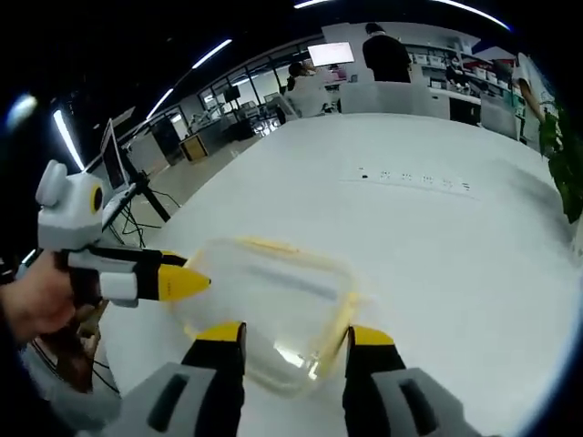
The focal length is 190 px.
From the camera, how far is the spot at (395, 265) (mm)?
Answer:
About 201 millimetres from the camera.
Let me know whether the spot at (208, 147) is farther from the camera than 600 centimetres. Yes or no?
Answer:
No
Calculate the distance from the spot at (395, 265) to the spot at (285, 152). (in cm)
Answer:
Somewhere around 48.2 centimetres.
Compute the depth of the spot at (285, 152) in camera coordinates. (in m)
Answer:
That's 0.558 metres.
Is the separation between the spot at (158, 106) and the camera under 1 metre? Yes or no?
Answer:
No
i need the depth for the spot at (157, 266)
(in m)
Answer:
About 0.128 metres from the camera.
